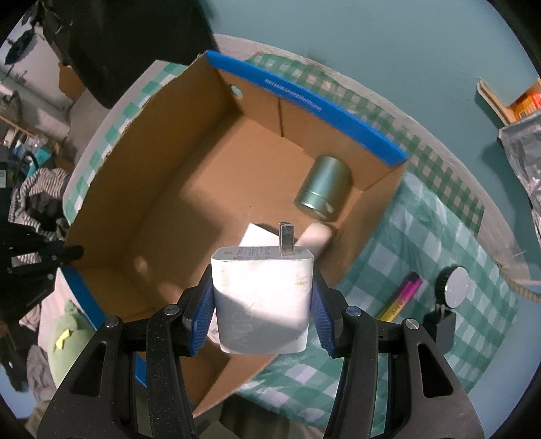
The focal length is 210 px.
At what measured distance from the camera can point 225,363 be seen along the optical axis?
0.223 meters

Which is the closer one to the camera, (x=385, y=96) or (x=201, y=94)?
(x=201, y=94)

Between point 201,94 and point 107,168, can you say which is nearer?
point 107,168

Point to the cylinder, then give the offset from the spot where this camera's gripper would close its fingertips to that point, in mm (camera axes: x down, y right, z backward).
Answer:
[323,189], offset (-65, 60, -73)

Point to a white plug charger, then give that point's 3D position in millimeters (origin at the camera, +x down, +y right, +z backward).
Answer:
(262,297), at (40, 0, -99)

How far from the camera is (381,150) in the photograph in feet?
0.471

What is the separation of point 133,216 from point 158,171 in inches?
2.79

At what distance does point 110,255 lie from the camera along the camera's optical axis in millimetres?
237

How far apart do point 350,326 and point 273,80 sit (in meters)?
0.187

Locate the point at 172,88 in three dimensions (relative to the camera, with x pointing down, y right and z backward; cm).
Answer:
(-13.5, -9.3, -17.2)

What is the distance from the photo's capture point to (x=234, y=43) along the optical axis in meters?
0.696

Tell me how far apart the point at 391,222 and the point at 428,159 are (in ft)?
1.833

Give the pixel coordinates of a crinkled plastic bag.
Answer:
(524,152)

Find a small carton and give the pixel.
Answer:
(526, 108)

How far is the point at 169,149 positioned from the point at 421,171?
0.730 m

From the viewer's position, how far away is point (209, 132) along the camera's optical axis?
0.271 m

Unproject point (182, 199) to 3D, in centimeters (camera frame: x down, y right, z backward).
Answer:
(-2.5, -10.5, -26.2)

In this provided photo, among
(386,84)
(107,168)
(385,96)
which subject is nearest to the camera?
(107,168)

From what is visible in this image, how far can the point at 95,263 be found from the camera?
0.214 meters

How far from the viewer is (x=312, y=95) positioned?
0.470 feet

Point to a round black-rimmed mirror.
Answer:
(455, 287)

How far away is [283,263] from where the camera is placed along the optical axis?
9.7cm
